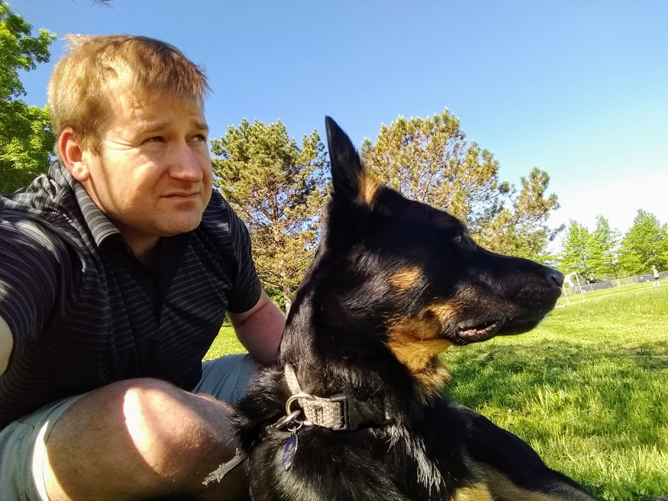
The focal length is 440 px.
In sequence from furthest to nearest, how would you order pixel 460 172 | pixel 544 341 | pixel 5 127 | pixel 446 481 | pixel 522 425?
1. pixel 460 172
2. pixel 5 127
3. pixel 544 341
4. pixel 522 425
5. pixel 446 481

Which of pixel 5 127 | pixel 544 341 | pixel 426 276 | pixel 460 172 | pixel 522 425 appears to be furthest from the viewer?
pixel 460 172

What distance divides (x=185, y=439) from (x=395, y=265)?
1236 millimetres

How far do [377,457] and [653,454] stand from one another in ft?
6.46

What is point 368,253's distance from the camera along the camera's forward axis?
2230 millimetres

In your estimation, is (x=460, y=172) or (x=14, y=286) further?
(x=460, y=172)

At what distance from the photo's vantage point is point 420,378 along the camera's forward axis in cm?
217

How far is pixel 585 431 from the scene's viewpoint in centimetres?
321

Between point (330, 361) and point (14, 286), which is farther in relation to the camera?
point (330, 361)

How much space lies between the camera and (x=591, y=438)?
3039mm

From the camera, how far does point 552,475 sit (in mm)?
2316

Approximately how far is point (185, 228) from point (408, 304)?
1.16 metres

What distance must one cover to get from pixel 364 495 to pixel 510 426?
2203 mm

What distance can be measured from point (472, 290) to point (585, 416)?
211cm

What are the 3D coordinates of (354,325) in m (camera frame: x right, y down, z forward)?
(0.10, 0.36, 2.09)

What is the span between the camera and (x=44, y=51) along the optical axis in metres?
17.3

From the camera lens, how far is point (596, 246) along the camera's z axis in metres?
63.0

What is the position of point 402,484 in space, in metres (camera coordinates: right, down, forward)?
(0.29, 0.97, 1.82)

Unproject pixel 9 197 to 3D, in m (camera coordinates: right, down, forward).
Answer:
(-1.46, -0.24, 1.97)

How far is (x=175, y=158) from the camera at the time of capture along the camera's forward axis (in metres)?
2.03

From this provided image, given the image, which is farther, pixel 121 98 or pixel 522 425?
pixel 522 425

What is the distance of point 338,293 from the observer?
2.14 m

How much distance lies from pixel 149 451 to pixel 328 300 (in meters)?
0.96
